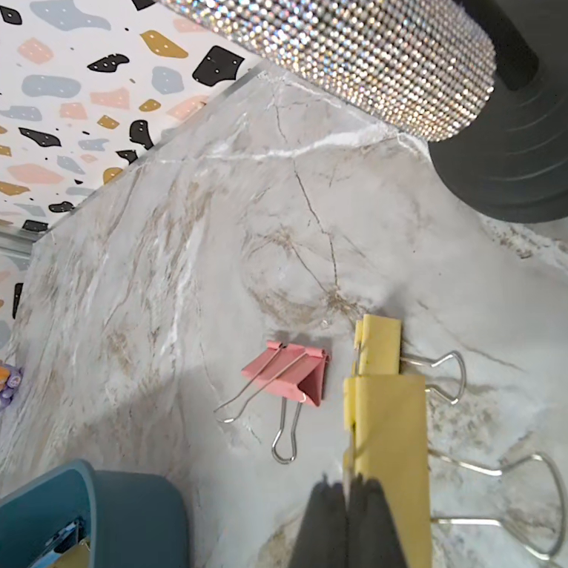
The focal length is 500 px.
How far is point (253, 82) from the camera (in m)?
0.422
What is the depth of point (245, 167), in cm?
39.4
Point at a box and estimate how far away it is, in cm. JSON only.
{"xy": [142, 552], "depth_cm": 27.9}
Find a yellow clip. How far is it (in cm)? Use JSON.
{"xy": [391, 460], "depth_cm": 11.9}
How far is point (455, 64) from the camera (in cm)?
14.3
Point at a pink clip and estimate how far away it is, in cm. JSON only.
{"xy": [291, 371], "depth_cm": 27.2}
